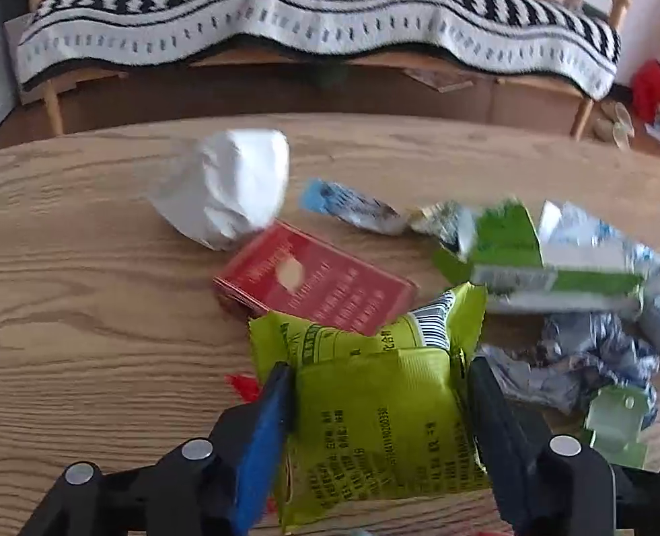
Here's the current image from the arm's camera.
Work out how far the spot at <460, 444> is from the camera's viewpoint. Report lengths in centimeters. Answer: 10.0 cm
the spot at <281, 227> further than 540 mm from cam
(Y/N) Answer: N
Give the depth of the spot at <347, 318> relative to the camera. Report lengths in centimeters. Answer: 19.1 cm
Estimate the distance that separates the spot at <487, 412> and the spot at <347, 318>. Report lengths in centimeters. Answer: 10.6 cm
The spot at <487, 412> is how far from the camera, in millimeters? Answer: 90 mm
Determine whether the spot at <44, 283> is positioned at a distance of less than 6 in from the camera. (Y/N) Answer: N
